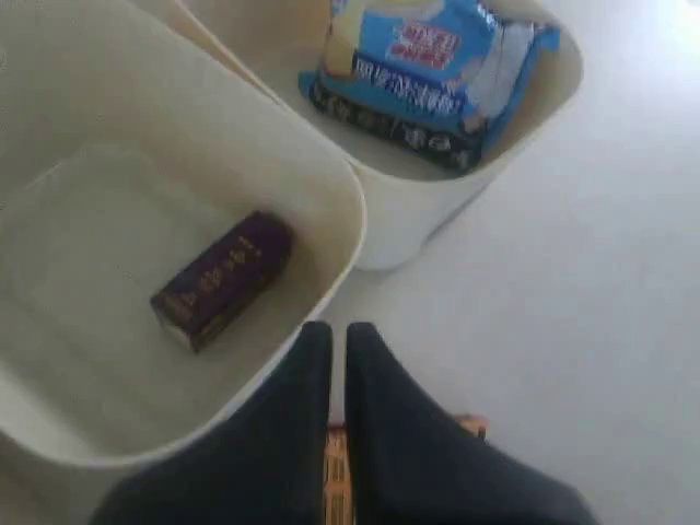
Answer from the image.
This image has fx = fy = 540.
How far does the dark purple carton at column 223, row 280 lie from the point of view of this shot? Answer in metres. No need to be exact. 0.32 m
